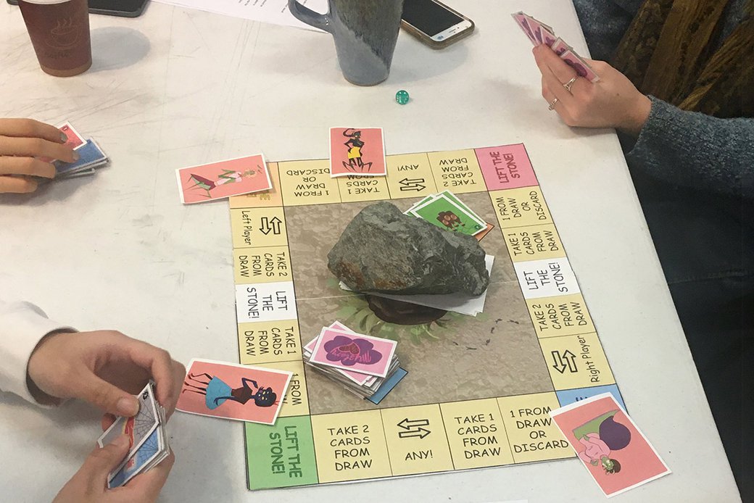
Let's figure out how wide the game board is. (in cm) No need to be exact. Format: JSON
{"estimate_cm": 31}

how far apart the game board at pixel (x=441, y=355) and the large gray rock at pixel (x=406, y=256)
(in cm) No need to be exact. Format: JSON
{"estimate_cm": 9}

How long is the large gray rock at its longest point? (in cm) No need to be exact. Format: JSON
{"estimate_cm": 13}

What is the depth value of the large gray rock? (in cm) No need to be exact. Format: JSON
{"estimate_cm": 97}

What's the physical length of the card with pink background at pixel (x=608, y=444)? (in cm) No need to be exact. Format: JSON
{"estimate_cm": 9}

